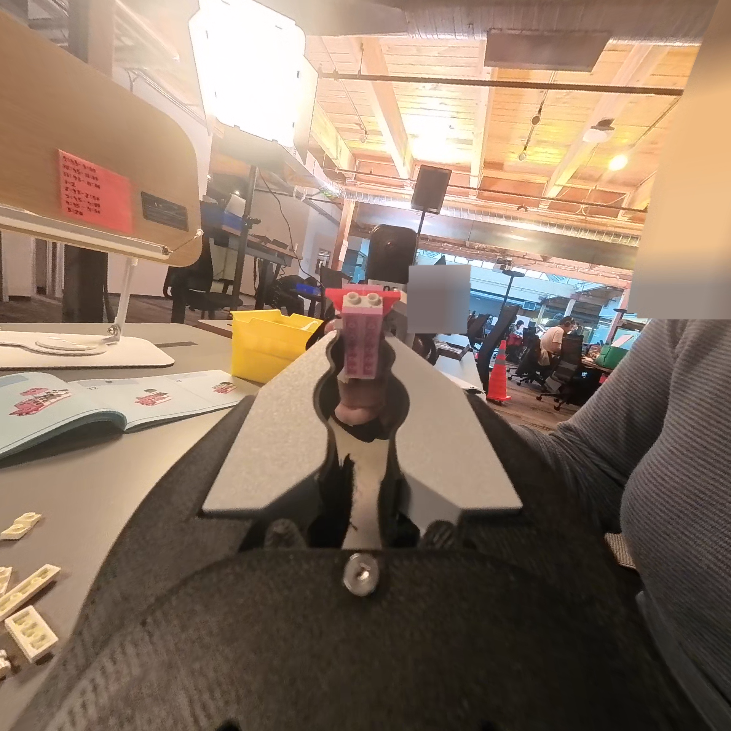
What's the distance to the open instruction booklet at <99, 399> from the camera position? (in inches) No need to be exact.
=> 11 inches
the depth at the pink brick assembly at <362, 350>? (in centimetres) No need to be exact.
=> 14 centimetres
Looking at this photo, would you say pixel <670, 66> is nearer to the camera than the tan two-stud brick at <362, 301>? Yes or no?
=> no
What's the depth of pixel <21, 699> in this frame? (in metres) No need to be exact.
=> 0.11 metres
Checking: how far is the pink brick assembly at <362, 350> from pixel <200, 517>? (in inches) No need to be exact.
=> 4 inches
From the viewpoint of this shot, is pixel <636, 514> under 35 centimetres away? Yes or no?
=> yes
